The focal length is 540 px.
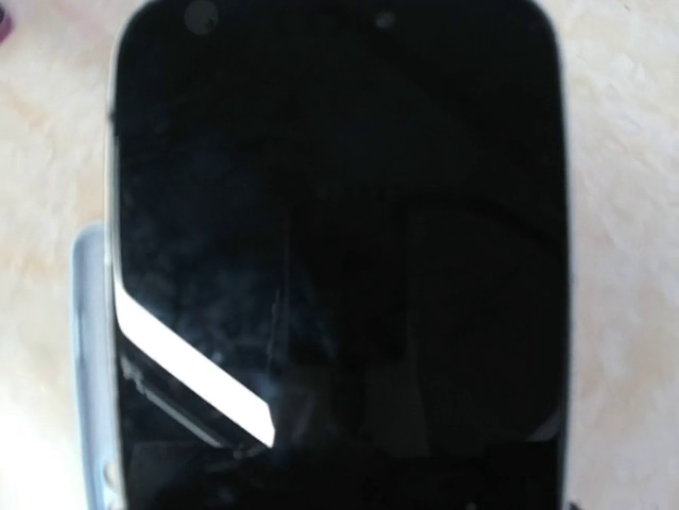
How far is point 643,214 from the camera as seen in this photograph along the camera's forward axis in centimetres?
28.2

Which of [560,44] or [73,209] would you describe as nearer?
[73,209]

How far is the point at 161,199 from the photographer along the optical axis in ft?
0.259

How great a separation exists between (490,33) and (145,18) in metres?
0.053

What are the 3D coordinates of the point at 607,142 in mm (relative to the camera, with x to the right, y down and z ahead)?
(159, -66, 292)

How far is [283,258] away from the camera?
0.263ft

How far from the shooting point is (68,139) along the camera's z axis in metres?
0.267

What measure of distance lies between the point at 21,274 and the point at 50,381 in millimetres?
56

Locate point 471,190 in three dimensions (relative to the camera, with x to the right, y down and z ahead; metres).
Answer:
(0.020, -0.010, 0.079)

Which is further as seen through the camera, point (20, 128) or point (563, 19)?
point (563, 19)

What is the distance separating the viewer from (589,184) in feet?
0.932

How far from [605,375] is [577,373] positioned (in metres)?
0.016

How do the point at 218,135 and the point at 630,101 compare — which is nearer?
the point at 218,135

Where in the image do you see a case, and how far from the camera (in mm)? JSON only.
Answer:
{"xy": [90, 361], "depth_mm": 239}

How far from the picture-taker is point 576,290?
0.876 ft

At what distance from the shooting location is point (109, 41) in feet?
0.932

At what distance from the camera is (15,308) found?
24.2cm

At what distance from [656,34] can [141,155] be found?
37.1 cm

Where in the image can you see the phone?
(340, 244)
